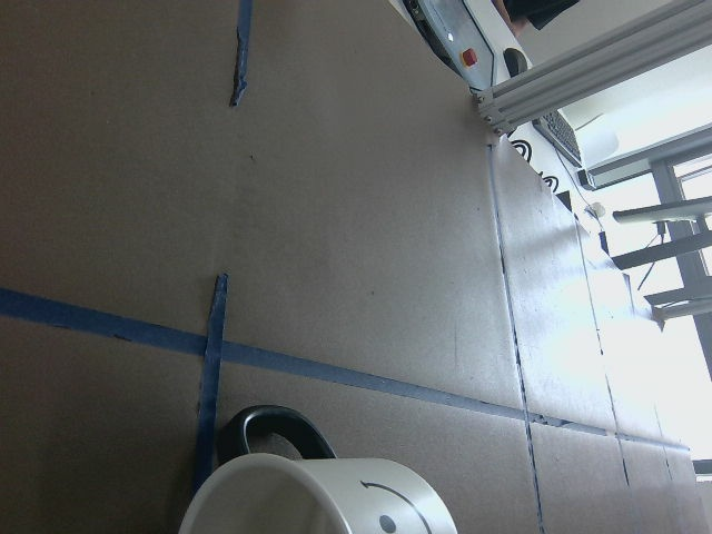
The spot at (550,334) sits 67.1 centimetres from the camera.
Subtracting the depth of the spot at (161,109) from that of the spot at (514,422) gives 24.9 centimetres.
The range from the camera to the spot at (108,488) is 19.9 centimetres.
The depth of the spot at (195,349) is 24.5 centimetres.
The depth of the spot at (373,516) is 18.4 centimetres.
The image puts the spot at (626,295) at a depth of 117.4 centimetres.
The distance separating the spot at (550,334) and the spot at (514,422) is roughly 19.4 centimetres.
